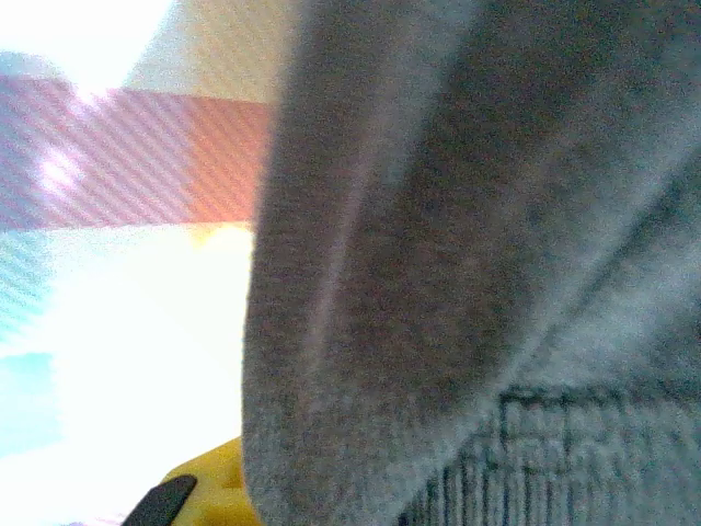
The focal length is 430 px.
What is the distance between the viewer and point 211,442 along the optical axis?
407 mm

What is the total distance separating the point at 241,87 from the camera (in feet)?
0.961

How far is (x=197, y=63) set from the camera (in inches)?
10.77

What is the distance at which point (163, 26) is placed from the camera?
256 mm

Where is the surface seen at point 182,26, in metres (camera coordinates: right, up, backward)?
(-0.100, 0.146, -0.261)

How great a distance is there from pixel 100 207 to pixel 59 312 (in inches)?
3.12

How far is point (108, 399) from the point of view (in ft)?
1.099

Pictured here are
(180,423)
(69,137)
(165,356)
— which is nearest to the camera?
(69,137)

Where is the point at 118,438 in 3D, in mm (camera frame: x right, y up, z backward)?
(-188, -145, -354)

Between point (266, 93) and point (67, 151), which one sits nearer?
point (67, 151)

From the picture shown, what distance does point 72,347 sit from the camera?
30.5 cm

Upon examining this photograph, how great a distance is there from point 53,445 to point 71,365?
0.072 metres

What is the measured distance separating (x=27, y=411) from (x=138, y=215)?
0.164 m

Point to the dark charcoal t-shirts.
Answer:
(471, 242)

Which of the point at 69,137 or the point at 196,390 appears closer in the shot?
the point at 69,137

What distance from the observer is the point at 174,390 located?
14.32 inches

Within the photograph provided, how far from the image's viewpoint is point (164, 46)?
0.856 ft
